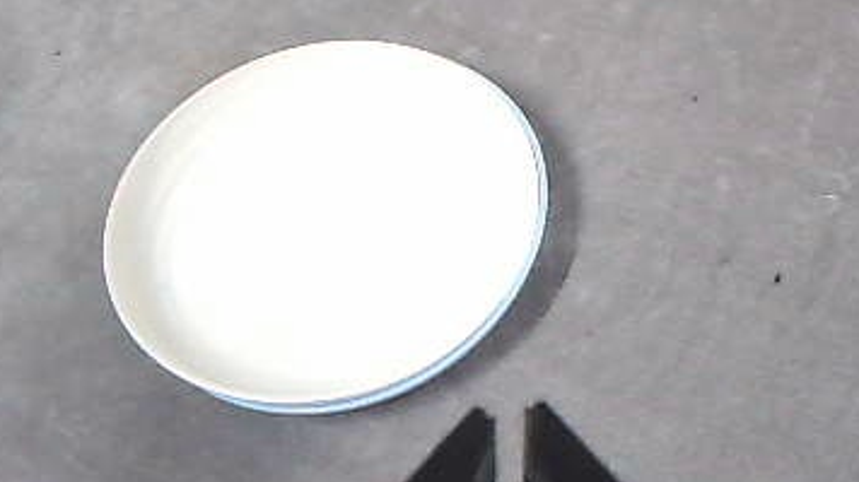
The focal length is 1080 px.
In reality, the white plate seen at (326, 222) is twenty-one centimetres wide.
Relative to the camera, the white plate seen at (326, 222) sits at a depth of fifty-two centimetres.
